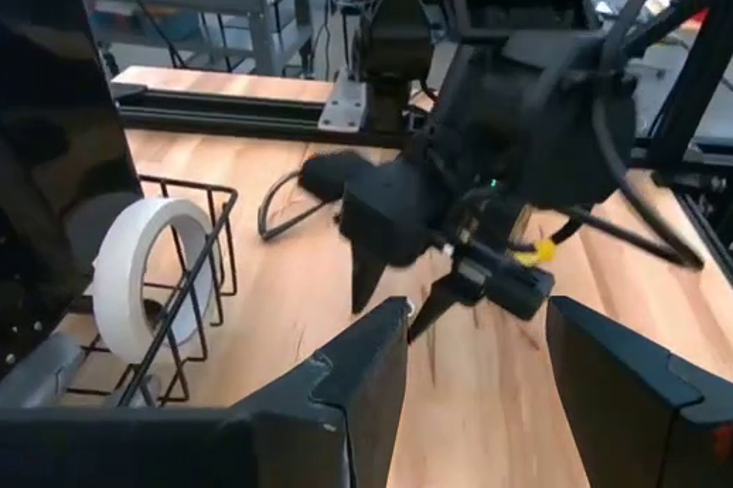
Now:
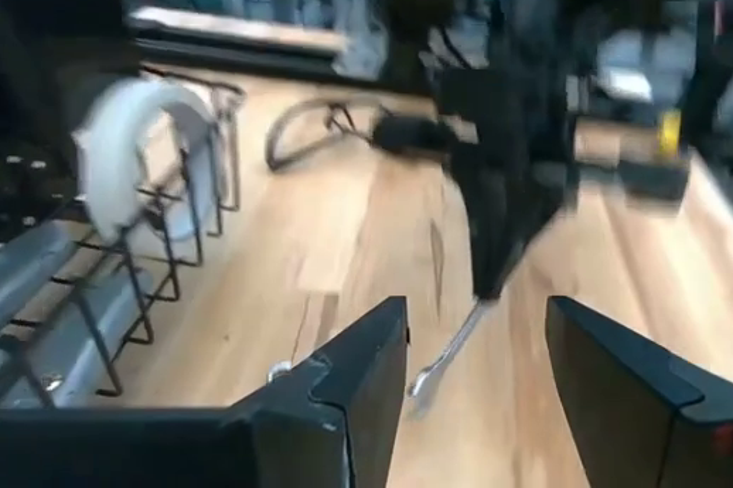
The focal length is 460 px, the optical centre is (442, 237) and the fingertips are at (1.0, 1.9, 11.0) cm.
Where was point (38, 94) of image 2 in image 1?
[56, 241]
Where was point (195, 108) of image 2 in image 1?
[195, 217]
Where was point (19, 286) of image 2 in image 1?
[39, 405]
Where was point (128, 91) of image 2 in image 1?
[132, 214]
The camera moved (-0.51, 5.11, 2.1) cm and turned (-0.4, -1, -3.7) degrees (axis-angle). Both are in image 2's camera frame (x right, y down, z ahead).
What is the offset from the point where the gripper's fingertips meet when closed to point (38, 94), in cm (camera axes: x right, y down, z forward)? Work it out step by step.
In image 1: (56, 241)
Lens distortion: small
Corrected for the turn = (56, 241) rotated by (0.4, 1, 3.7) degrees = (70, 213)
Shift in y = 213 - 94 = 119 px
Pixels from centre = 213 - 237 = -24 px
Depth = (focal length × move down - pixels from centre × move ahead) / shift = (460 × 5.11 - (-24) × 2.1) / 119 = (2350.6 - (-50.4)) / 119 = 2401 / 119 = 20.2 cm
Right of the camera ≈ -18.0 cm
Down from the camera ≈ -6.4 cm
Offset = (right, down, depth) - fingertips = (-18.0, -6.4, 20.2) - (1.0, 1.9, 11.0) = (-19.0, -8.3, 9.2) cm
If I closed now, would that point be between the fingertips? no
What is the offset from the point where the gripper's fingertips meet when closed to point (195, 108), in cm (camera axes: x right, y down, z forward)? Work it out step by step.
In image 1: (195, 217)
Lens distortion: small
Corrected for the turn = (195, 217) rotated by (0.4, 1, 3.7) degrees = (207, 198)
Shift in y = 198 - 108 = 90 px
Pixels from centre = 198 - 237 = -39 px
Depth = (focal length × move down - pixels from centre × move ahead) / shift = (460 × 5.11 - (-39) × 2.1) / 90 = (2350.6 - (-81.9)) / 90 = 2432.5 / 90 = 27.0 cm
Right of the camera ≈ -14.6 cm
Down from the camera ≈ -7.7 cm
Offset = (right, down, depth) - fingertips = (-14.6, -7.7, 27.0) - (1.0, 1.9, 11.0) = (-15.6, -9.6, 16.0) cm
If I closed now, would that point be between the fingertips? no
